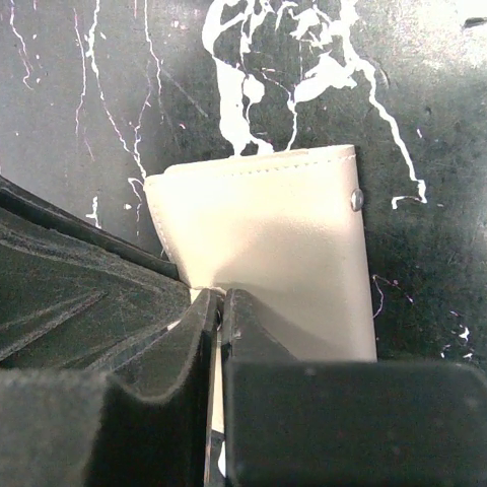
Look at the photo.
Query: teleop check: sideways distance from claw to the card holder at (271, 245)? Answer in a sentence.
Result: The lateral shift required before the jaws line up with the card holder at (271, 245) is 16 mm to the right.
